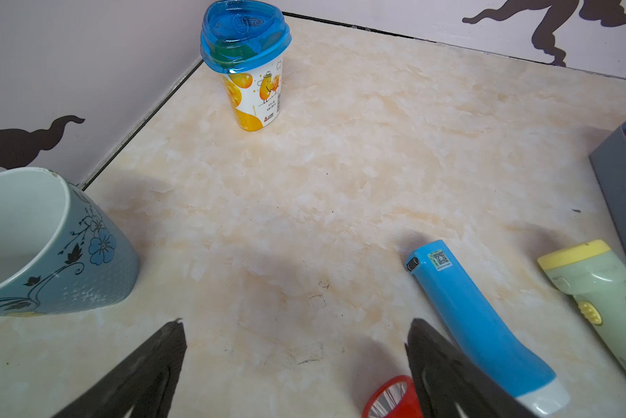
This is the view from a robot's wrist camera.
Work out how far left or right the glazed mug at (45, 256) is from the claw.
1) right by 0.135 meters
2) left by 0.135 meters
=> 2
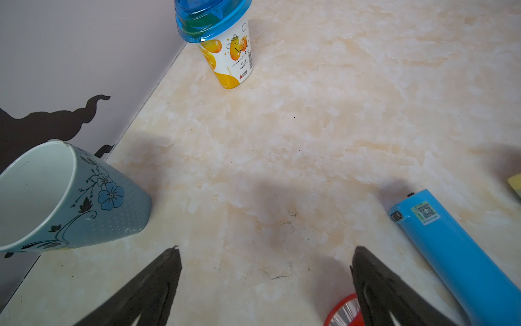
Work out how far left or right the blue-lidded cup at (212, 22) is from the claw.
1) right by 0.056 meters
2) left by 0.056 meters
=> 2
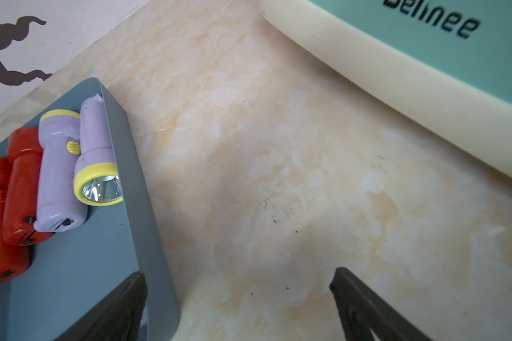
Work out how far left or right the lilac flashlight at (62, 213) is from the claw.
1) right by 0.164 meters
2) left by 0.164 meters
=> 2
